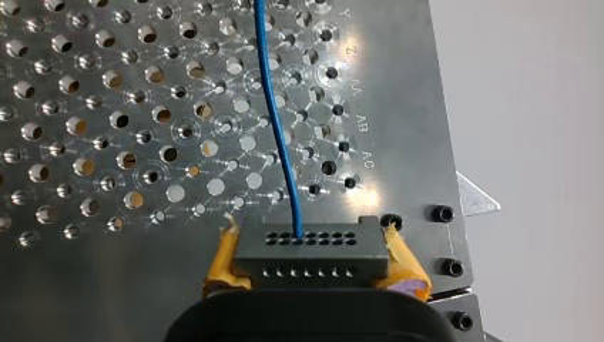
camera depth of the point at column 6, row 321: 20 centimetres
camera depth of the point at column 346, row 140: 23 centimetres
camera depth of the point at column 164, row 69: 22 centimetres
